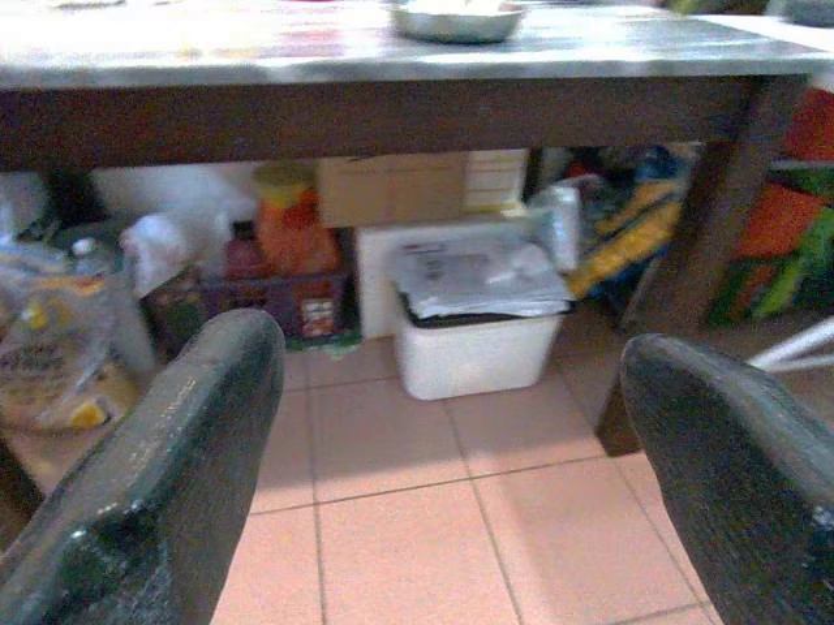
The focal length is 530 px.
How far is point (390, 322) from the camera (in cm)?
120.4
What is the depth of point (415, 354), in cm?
99.4
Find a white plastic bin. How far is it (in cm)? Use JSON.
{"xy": [502, 354], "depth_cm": 103.8}
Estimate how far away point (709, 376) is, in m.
0.078
